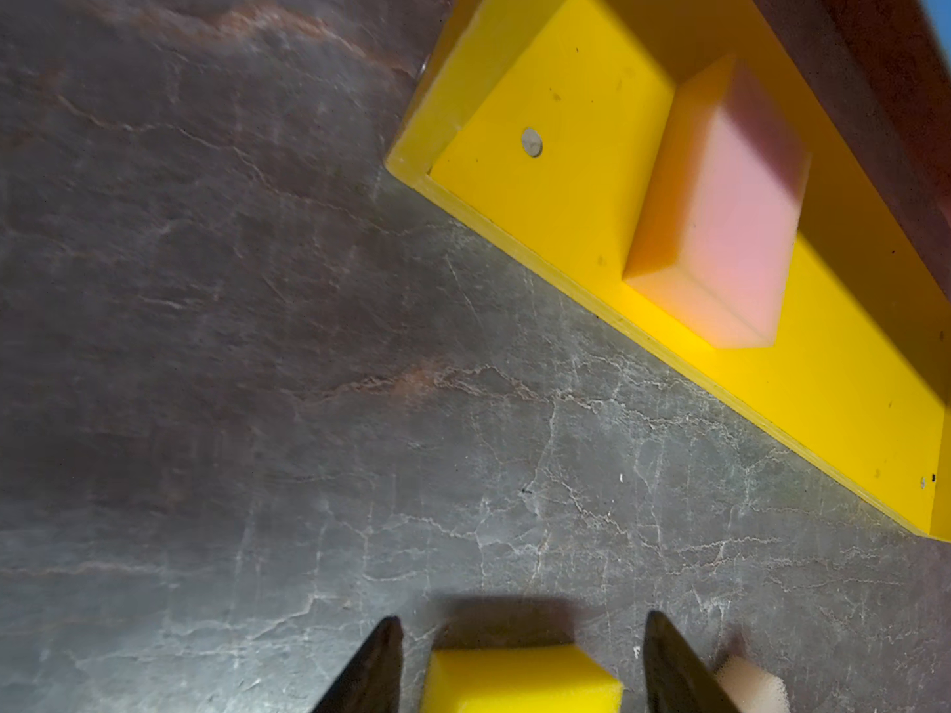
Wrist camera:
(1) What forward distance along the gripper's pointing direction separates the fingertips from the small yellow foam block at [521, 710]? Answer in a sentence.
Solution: Along where the gripper points, the separation between its tips and the small yellow foam block at [521, 710] is 2.4 centimetres.
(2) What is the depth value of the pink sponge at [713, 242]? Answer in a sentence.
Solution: Relative to the camera, the pink sponge at [713, 242] sits at a depth of 18.1 centimetres.
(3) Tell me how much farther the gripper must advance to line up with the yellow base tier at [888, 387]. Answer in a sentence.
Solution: Only counting the approach direction, the yellow base tier at [888, 387] is forward of the fingertip plane by 23.9 centimetres.
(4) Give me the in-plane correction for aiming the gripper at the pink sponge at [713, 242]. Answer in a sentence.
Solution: To center the pink sponge at [713, 242] on the tool axis, the gripper moves 8.0 centimetres to the right and 5.5 centimetres up.
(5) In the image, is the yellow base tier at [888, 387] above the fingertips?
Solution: Yes.
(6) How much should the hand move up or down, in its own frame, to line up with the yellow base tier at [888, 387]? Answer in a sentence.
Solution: The up/down move of the end effector in its own frame that lines it up with the yellow base tier at [888, 387] is 6.6 centimetres down.
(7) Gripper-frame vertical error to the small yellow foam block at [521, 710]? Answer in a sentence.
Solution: In the tool frame, the up-or-down offset from the tool line to the small yellow foam block at [521, 710] is 6.7 centimetres down.
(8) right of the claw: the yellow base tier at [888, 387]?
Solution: Yes.
